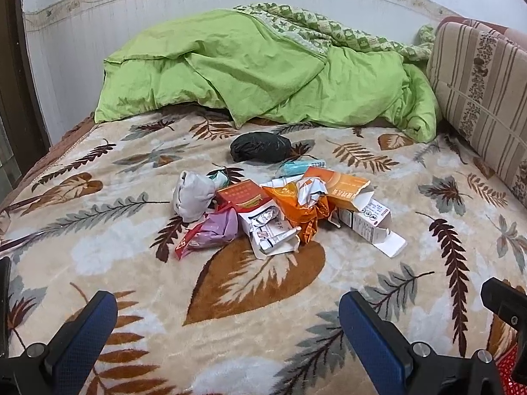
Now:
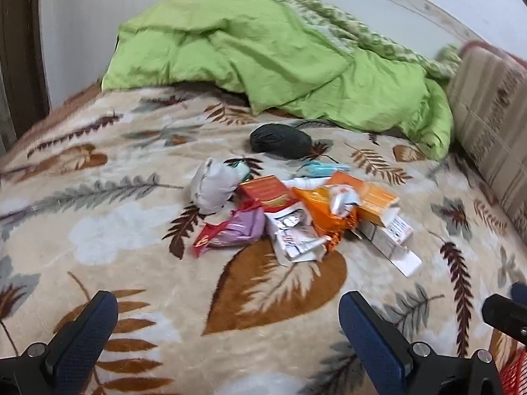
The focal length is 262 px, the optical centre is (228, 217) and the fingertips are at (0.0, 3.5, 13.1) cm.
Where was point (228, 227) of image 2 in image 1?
[203, 229]
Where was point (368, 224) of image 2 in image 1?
[345, 212]
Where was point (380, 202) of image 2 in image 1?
[351, 188]
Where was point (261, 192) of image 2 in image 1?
[238, 196]
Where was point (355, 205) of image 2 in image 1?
[321, 193]
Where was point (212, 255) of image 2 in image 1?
[193, 256]
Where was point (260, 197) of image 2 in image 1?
[235, 200]
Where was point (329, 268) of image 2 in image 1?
[306, 258]
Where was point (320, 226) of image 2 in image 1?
[292, 219]
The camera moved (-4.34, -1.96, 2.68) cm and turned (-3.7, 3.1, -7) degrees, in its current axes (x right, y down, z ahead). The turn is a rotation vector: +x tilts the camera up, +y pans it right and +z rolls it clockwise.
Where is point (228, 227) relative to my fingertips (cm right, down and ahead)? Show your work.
Same point in image 1: (203, 229)
Lens distortion: small
Without the rotation = (203, 229) rotated by (3.7, -3.1, 7) degrees = (188, 208)
Disparity in x = 188 - 228 = -40 px
Pixels from centre = 188 - 228 = -40 px
Depth = (focal length * move right - pixels from centre * move ahead) / disparity = (262 * (-4.34) - (-40) * 2.68) / (-40) = (-1137.08 - (-107.2)) / (-40) = -1029.88 / (-40) = 25.7 cm
Right of the camera = (x - centre x) * depth / focal length = (228 - 228) * 25.7 / 262 = 0.0 cm
Down from the camera = (y - centre y) * depth / focal length = (227 - 217) * 25.7 / 262 = 1.0 cm
Offset = (right, down, depth) - fingertips = (0.0, 1.0, 25.7) - (0.0, 3.5, 13.1) = (0.0, -2.5, 12.6) cm
If I closed now, would that point be between the fingertips? no
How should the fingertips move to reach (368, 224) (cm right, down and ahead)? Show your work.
Same point in image 1: (345, 212)
Lens distortion: too large to triangulate
Depth by eye ≈ 30.4 cm
Right of the camera ≈ 18.1 cm
Down from the camera ≈ 0.9 cm
Offset = (right, down, depth) - fingertips = (18.1, 0.9, 30.4) - (0.0, 3.5, 13.1) = (18.1, -2.6, 17.3) cm
If I closed now, would that point be between the fingertips? no
